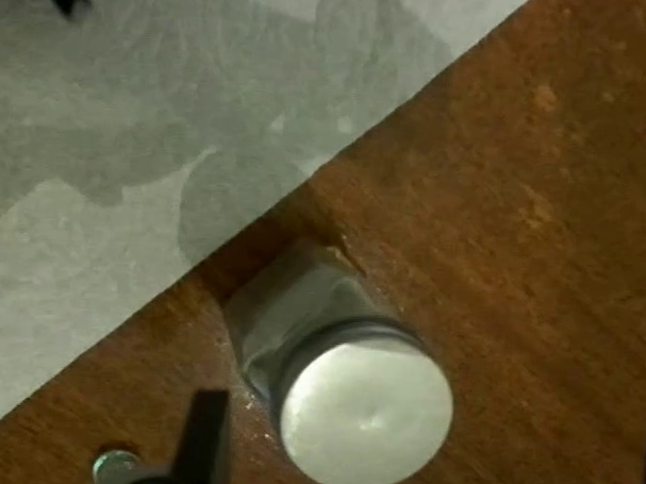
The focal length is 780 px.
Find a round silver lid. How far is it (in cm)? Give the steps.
Position in the image: (365, 406)
Edges: (294, 461), (438, 366)
Apparent span = √((438 - 294)² + (461 - 366)²) = 173 px
Real span ≈ 4.1 cm
Distance from the camera = focal length × real span / apparent span = 780 × 4.1 / 173 = 18.5 cm
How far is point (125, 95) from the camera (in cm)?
25.5
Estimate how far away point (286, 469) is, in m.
0.301
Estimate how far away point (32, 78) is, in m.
0.249
